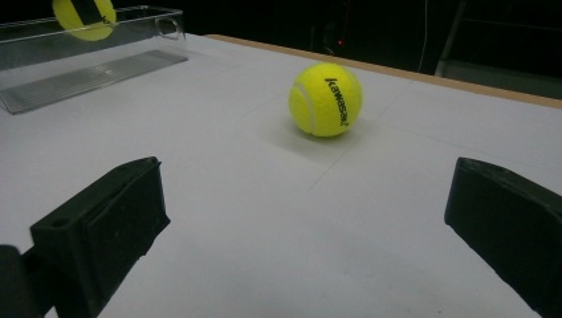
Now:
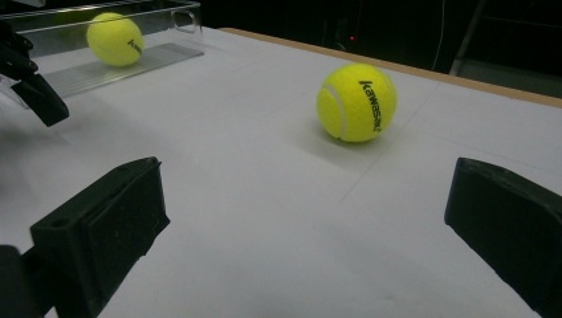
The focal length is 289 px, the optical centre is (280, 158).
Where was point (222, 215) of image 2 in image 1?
[197, 205]
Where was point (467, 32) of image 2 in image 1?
[449, 34]
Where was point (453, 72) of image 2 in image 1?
[439, 73]
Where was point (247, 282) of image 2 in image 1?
[216, 262]
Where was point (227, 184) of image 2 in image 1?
[203, 178]
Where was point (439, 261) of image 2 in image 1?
[395, 239]
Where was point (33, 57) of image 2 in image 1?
[18, 66]
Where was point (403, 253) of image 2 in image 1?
[362, 233]
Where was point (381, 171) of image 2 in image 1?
[348, 162]
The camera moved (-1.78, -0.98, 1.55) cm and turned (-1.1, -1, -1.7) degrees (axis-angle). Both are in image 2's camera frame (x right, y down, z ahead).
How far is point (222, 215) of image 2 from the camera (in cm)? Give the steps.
Same point in image 1: (197, 205)
Lens distortion: small
Corrected for the turn = (197, 205) rotated by (1.1, 1, 1.7) degrees = (201, 197)
Shift in x = 201 − 222 = -21 px
Pixels from centre = 201 − 280 = -79 px
Depth = (focal length × move right − pixels from centre × move ahead) ÷ shift = (289 × (-1.78) − (-79) × 1.55) ÷ (-21) = (-514.42 − (-122.45)) ÷ (-21) = -391.97 ÷ (-21) = 18.7 cm
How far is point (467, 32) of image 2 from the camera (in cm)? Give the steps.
Same point in image 1: (449, 34)
Lens distortion: small
Corrected for the turn = (449, 34) rotated by (1.1, 1, 1.7) degrees = (461, 31)
Shift in x = 461 − 467 = -6 px, too small to triangulate
Estimated depth ≈ 133.7 cm
